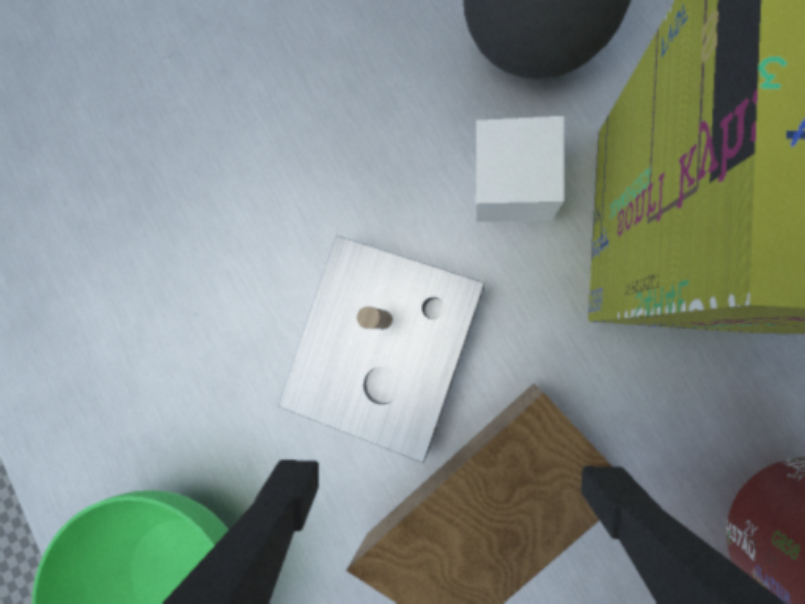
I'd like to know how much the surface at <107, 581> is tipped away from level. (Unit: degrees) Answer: 40°
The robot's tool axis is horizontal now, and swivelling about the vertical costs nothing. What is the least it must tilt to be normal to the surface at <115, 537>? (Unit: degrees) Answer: 49°
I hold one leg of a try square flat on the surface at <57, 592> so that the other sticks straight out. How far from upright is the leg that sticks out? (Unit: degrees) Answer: 79°
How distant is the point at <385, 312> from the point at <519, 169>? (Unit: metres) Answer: 0.08 meters
